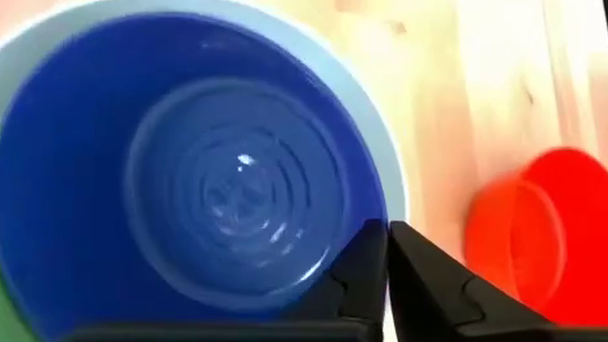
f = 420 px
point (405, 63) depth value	0.265 metres.
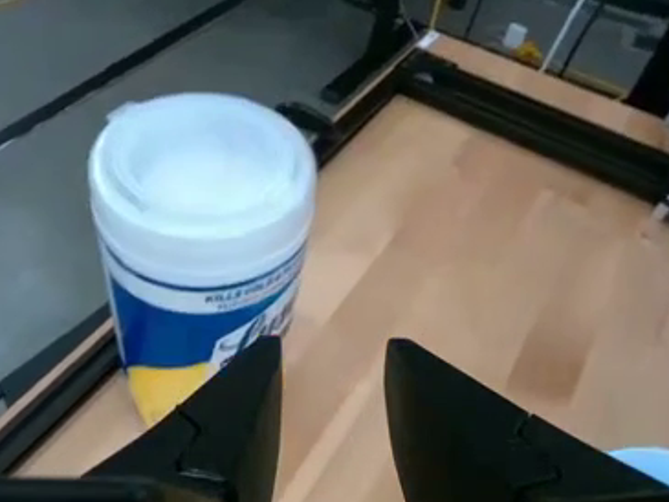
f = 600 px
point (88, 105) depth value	1.929 metres.
